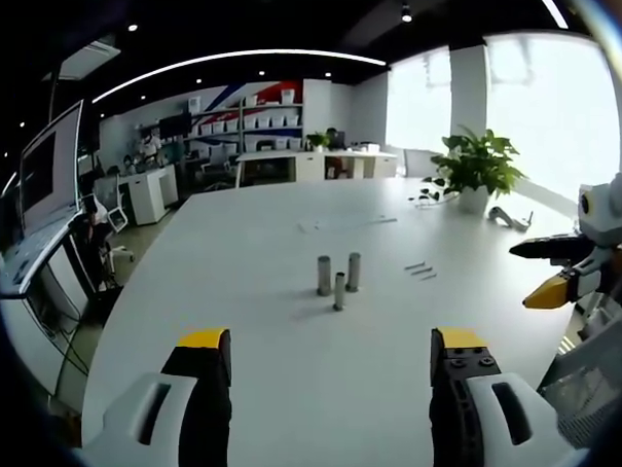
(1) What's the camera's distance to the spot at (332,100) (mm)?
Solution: Approximately 4992 mm.
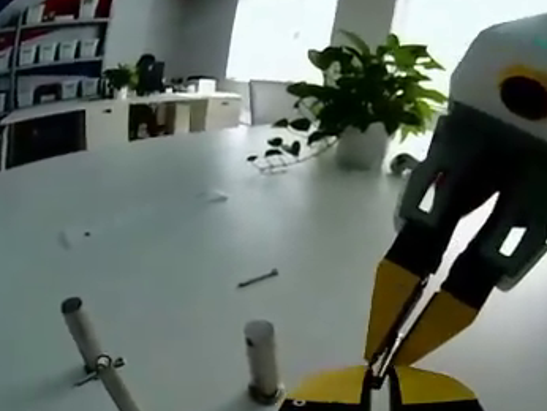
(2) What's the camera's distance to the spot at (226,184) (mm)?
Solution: Approximately 665 mm.
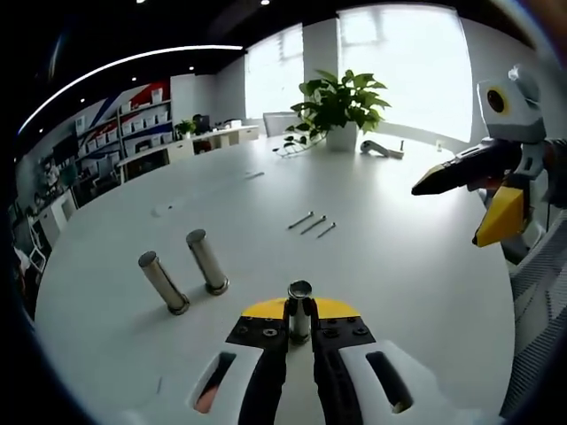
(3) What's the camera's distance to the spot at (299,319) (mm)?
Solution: Approximately 109 mm.
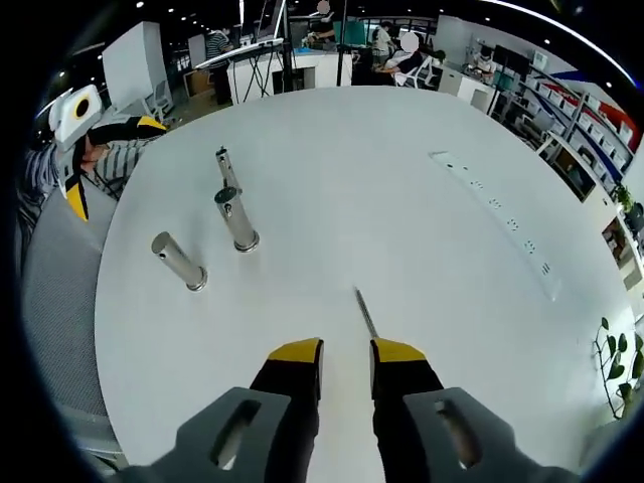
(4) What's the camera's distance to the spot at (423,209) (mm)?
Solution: Approximately 233 mm.
